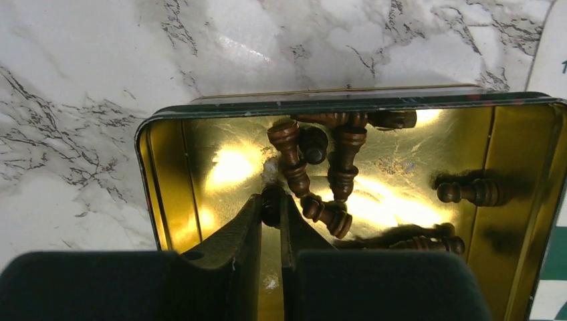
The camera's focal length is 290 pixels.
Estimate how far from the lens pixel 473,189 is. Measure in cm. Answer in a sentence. From where the picture was taken, pixel 473,189 is about 15.6 centimeters away.
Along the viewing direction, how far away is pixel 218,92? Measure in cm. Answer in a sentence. In this image, the depth of pixel 218,92 is roughly 15.9 centimeters.
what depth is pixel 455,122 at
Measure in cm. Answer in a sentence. In camera coordinates, pixel 455,122 has a depth of 15.6 centimeters.
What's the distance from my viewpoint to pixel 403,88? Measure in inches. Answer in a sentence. The z-distance from the camera to pixel 403,88 is 6.1 inches.
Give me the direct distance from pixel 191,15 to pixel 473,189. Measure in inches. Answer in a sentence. The real-world distance between pixel 191,15 and pixel 473,189 is approximately 6.9 inches.
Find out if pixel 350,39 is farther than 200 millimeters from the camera no
